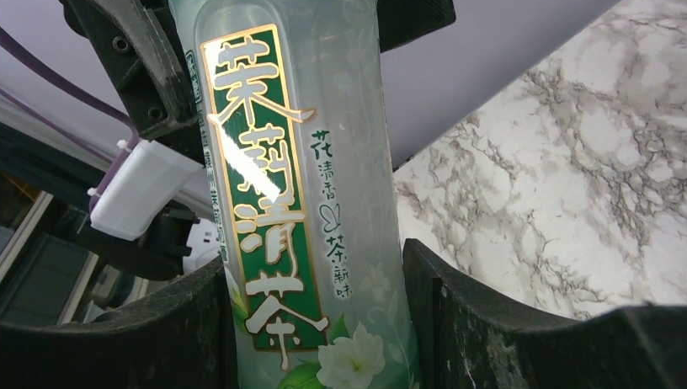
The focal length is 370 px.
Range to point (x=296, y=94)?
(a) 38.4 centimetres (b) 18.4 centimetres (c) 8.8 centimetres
c
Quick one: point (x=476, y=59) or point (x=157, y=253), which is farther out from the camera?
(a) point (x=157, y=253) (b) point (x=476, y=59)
b
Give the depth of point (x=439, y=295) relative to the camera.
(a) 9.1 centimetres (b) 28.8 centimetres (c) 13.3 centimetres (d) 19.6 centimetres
a
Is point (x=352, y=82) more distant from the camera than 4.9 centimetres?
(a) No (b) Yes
b
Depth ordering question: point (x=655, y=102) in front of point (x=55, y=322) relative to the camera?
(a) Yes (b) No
a
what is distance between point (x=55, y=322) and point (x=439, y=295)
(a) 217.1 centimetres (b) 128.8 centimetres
a
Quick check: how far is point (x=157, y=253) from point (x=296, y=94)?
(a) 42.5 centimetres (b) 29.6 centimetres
a
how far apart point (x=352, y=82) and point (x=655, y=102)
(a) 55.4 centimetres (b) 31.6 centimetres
a
